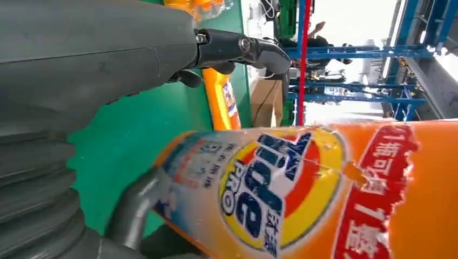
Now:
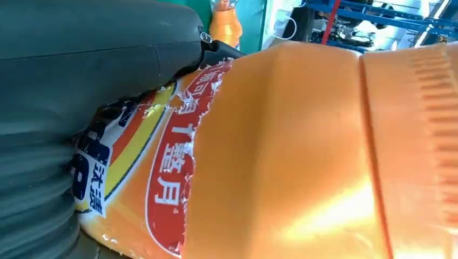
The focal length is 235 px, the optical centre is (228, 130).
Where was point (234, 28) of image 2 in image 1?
[221, 79]
